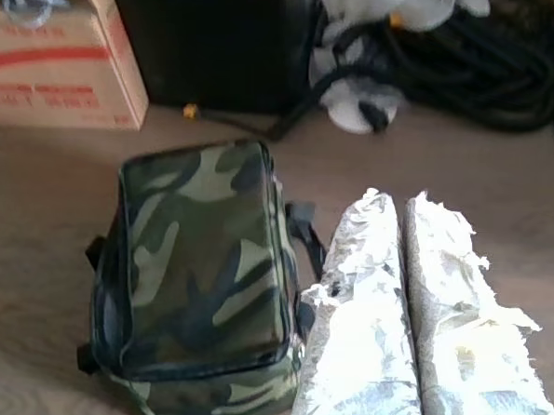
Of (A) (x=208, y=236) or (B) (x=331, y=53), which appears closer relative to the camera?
(A) (x=208, y=236)

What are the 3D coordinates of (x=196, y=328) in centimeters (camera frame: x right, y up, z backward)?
(-8.6, -13.3, -65.2)

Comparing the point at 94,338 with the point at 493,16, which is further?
the point at 493,16

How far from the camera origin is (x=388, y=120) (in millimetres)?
1019

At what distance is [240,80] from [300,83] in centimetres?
10.2

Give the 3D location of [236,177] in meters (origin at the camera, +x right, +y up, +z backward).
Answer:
(-0.048, 0.035, -0.752)

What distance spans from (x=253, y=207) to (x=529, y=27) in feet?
2.442

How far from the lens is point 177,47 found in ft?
3.205

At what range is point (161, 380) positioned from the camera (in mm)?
617

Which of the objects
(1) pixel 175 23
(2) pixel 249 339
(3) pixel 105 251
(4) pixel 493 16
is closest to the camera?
(2) pixel 249 339

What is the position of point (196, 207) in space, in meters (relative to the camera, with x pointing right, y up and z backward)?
(-0.094, -0.002, -0.732)

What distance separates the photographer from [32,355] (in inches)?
32.86

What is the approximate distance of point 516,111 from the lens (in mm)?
1010

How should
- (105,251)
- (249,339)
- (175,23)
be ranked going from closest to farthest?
(249,339) → (105,251) → (175,23)

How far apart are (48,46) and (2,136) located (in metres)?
0.240

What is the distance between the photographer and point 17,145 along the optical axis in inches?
42.43

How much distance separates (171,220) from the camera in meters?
0.726

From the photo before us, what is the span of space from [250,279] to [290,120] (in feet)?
1.417

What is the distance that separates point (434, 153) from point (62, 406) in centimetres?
67.2

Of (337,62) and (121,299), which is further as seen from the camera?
(337,62)

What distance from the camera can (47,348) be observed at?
84.0 centimetres

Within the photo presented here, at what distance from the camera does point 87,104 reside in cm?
102.9

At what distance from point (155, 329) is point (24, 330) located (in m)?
0.297
